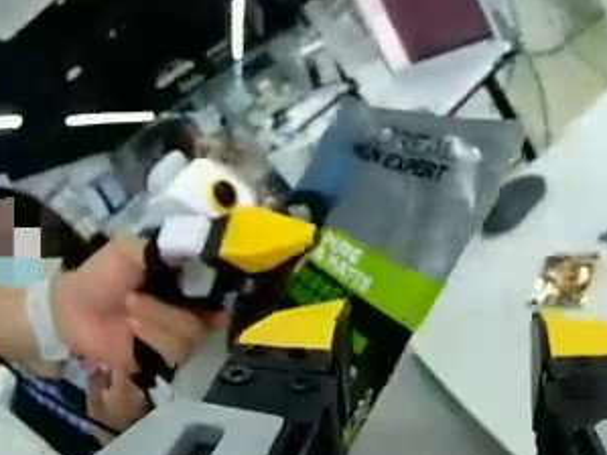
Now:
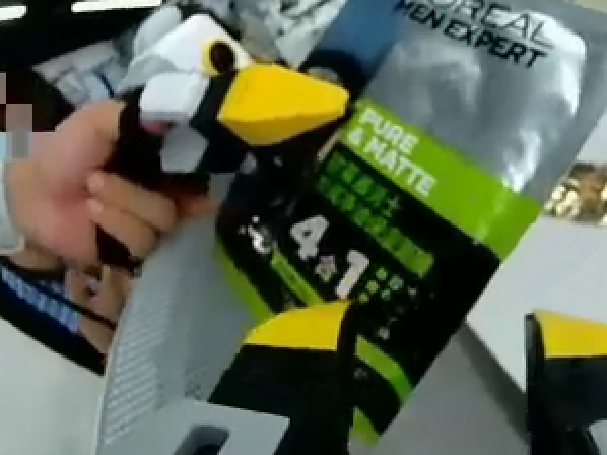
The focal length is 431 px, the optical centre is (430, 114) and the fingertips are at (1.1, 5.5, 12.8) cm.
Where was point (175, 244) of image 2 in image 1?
[202, 353]
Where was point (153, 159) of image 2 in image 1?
[175, 286]
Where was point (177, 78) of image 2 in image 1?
[187, 219]
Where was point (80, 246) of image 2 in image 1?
[118, 356]
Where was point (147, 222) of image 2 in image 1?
[180, 334]
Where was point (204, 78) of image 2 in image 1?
[207, 219]
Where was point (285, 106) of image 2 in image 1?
[269, 241]
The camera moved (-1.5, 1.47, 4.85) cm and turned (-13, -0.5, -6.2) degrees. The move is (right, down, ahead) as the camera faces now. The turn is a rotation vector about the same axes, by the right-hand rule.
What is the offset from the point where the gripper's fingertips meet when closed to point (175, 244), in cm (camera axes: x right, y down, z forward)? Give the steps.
Same point in image 1: (202, 353)
Lens distortion: too large to triangulate
Depth ≈ 19.2 cm
Right of the camera ≈ -13.5 cm
Down from the camera ≈ 6.9 cm
Offset = (right, down, depth) - fingertips = (-13.5, 6.9, 19.2) - (1.1, 5.5, 12.8) = (-14.6, 1.4, 6.4) cm
Would the fingertips close on that exact spot? no
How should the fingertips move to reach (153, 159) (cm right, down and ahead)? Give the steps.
Same point in image 1: (175, 286)
Lens distortion: too large to triangulate
Depth ≈ 19.0 cm
Right of the camera ≈ -14.4 cm
Down from the camera ≈ 2.3 cm
Offset = (right, down, depth) - fingertips = (-14.4, 2.3, 19.0) - (1.1, 5.5, 12.8) = (-15.5, -3.2, 6.2) cm
Would the fingertips close on that exact spot? no
